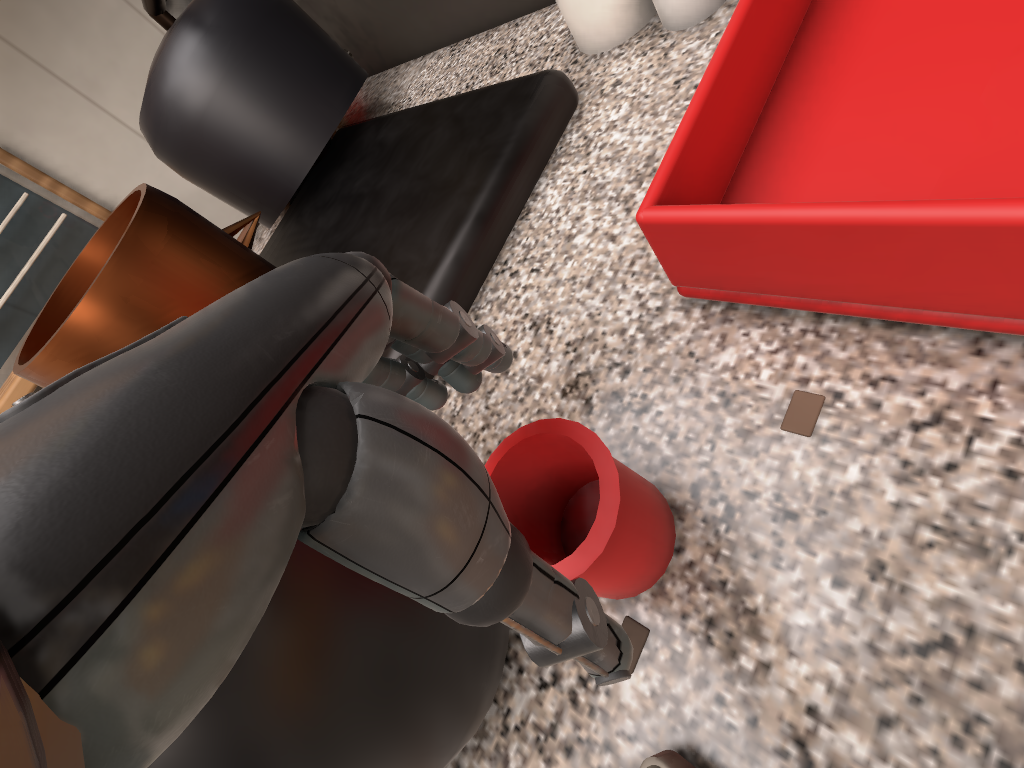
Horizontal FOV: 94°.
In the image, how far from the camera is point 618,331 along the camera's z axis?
37.2cm

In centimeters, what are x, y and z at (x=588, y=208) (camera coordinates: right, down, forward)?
(7.2, -16.5, 45.0)

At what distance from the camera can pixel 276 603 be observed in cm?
19.1

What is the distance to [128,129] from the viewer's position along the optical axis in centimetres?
119.0

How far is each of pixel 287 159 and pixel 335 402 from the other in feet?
2.520

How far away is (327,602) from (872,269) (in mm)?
295

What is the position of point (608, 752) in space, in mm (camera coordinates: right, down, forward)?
(52, 199, 259)

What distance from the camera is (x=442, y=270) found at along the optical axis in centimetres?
46.9

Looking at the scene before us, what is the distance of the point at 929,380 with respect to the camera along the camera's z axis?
0.248 m

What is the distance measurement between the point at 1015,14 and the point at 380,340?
0.419 meters

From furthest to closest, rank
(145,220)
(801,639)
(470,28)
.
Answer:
(470,28)
(145,220)
(801,639)

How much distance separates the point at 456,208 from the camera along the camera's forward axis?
497mm

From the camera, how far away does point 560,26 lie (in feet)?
2.062

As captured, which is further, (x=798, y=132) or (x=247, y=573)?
(x=798, y=132)

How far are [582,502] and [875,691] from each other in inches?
6.50

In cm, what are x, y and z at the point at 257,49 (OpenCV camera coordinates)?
(-34.5, -45.3, 65.1)

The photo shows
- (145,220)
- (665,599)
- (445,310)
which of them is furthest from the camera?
(145,220)

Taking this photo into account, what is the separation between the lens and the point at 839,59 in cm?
33.7

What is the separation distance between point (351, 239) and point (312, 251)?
92 mm

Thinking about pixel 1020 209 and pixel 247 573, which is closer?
pixel 247 573

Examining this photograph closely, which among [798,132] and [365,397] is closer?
[365,397]

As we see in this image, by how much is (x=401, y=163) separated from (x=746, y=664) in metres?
0.628

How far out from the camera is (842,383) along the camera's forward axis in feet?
0.886
